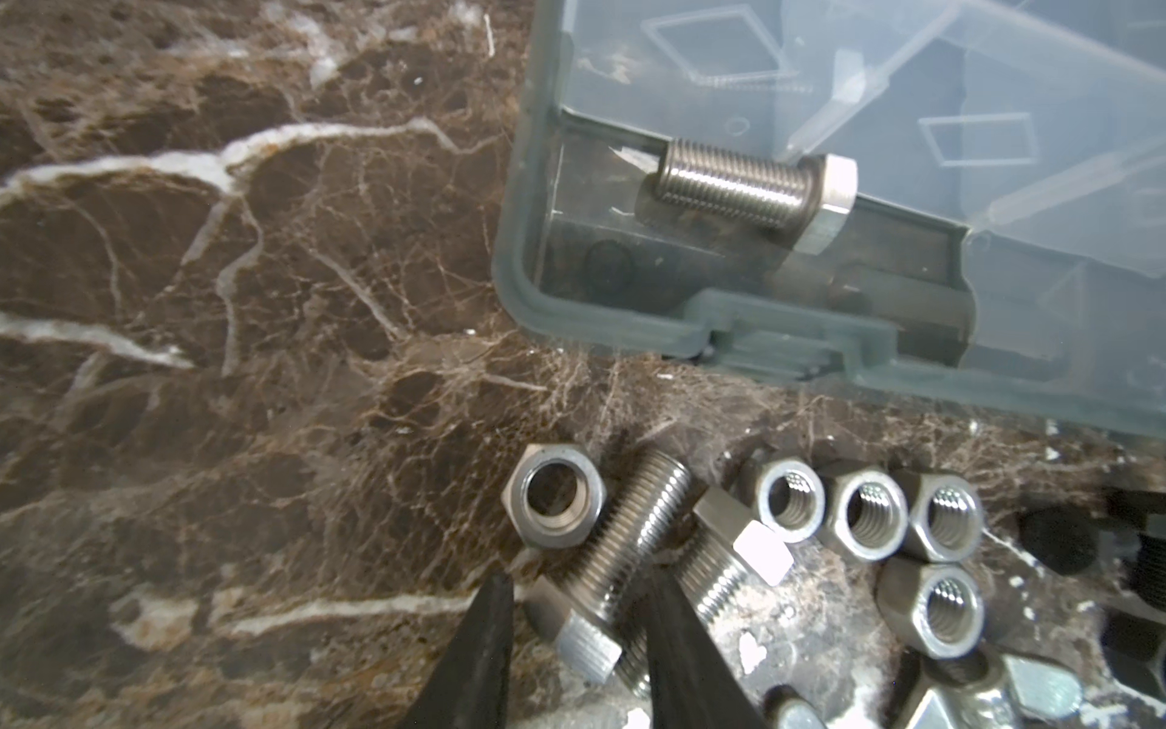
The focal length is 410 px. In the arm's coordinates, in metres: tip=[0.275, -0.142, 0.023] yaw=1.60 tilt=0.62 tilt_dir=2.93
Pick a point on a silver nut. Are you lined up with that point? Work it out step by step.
Silver nut: at (548, 533)
Going straight down, the gripper lands at: (575, 600)
Error right in the image ≈ -0.006 m
Error up in the image ≈ 0.013 m
Image right, in the arm's axes = (cos(yaw), sin(yaw)) = (cos(1.60), sin(1.60)) = (-0.029, 1.000)
Image up, in the arm's axes = (-sin(yaw), cos(yaw)) = (-1.000, -0.029)
Move = error right × image right + error up × image up = -0.006 × (-0.029, 1.000) + 0.013 × (-1.000, -0.029) = (-0.013, -0.006) m
New position = tip + move = (0.275, -0.142) + (-0.013, -0.006) = (0.262, -0.148) m
Distance to move = √((-0.013)² + (-0.006)²) = 0.014 m
Lined up (within 0.02 m)? 0.014 < 0.02, so yes
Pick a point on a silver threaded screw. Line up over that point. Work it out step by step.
Silver threaded screw: at (621, 545)
Going straight down, the gripper lands at: (575, 600)
Error right in the image ≈ 0.012 m
Error up in the image ≈ 0.011 m
Image right, in the arm's axes = (cos(yaw), sin(yaw)) = (cos(1.60), sin(1.60)) = (-0.029, 1.000)
Image up, in the arm's axes = (-sin(yaw), cos(yaw)) = (-1.000, -0.029)
Move = error right × image right + error up × image up = 0.012 × (-0.029, 1.000) + 0.011 × (-1.000, -0.029) = (-0.011, 0.012) m
New position = tip + move = (0.275, -0.142) + (-0.011, 0.012) = (0.264, -0.130) m
Distance to move = √((-0.011)² + 0.012²) = 0.016 m
Lined up to begin with (within 0.02 m)? 0.016 < 0.02, so yes
